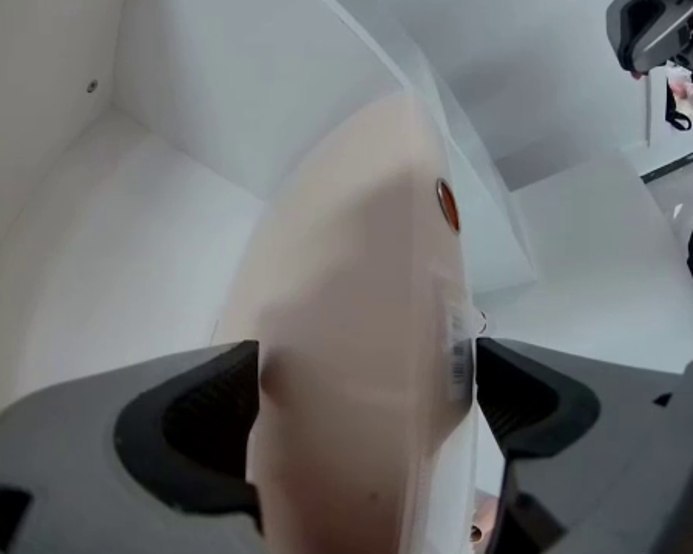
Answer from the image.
Of the two, the spot at pixel (x=523, y=161) and the spot at pixel (x=469, y=28), the farther is the spot at pixel (x=523, y=161).
Of the two, the spot at pixel (x=256, y=81) and the spot at pixel (x=579, y=145), the farther is the spot at pixel (x=579, y=145).
Of the two, the spot at pixel (x=210, y=65) and the spot at pixel (x=505, y=360), the farther is the spot at pixel (x=210, y=65).
In this image, the depth of the spot at pixel (x=344, y=111) is roughly 16.5cm.
